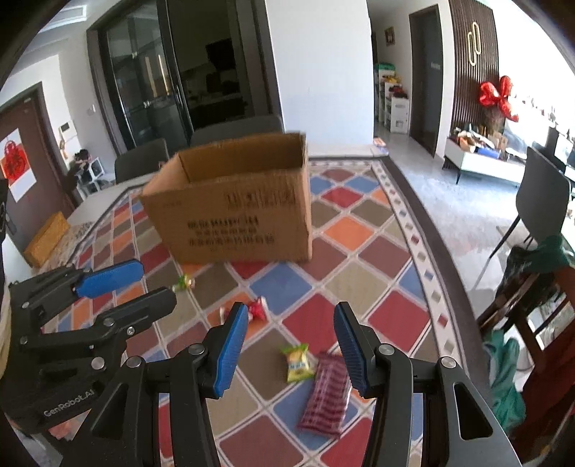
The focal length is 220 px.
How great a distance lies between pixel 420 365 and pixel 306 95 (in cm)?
144.9

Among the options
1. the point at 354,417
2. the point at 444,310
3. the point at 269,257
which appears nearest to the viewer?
the point at 354,417

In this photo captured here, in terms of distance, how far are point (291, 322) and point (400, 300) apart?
0.477ft

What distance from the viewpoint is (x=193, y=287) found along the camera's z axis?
31.6cm

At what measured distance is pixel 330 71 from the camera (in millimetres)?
1003

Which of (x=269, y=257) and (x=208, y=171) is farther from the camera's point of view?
(x=208, y=171)

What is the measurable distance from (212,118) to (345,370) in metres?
3.684

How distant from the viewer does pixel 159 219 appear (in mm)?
275

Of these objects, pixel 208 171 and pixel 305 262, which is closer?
pixel 305 262

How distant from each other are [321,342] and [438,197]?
194.6 cm

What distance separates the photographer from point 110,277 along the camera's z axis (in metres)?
0.121

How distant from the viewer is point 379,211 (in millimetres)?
392

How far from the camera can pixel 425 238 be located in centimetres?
32.8

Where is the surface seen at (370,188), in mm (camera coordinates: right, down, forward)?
(174, -130, 453)

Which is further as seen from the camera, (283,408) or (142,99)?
(142,99)

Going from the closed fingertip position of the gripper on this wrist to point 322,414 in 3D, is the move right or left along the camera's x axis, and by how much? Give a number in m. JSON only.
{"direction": "right", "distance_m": 0.030}

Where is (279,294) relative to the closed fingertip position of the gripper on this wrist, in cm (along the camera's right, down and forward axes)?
(-1.7, 2.6, 16.6)

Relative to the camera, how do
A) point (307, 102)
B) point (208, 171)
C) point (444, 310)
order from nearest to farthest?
point (444, 310)
point (208, 171)
point (307, 102)

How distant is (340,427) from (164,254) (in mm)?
402

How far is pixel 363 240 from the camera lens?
34.5 centimetres

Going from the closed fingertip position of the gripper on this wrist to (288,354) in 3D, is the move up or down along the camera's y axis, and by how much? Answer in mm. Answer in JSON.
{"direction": "down", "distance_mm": 78}

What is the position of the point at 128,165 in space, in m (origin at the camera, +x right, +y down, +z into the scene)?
(-0.806, -0.405, 0.825)

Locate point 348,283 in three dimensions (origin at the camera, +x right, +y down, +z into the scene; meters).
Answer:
(0.078, 0.049, 0.292)

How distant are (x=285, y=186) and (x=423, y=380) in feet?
0.699

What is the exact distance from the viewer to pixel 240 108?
279.9cm

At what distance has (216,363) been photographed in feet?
0.225

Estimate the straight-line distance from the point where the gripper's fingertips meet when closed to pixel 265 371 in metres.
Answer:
0.141
